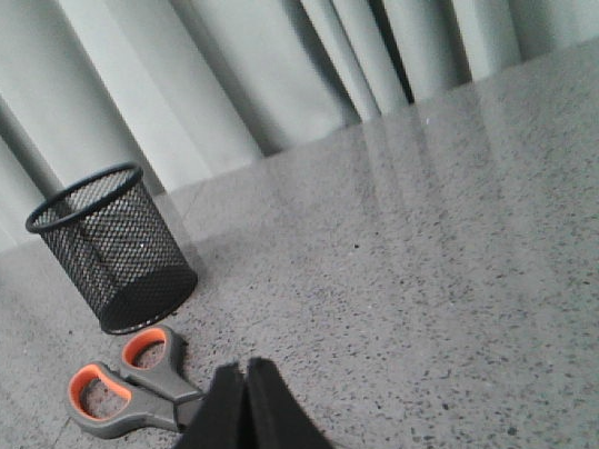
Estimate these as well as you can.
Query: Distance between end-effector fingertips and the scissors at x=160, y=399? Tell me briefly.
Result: About 186 mm.
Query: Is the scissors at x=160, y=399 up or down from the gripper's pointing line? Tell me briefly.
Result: It's down in the gripper's frame.
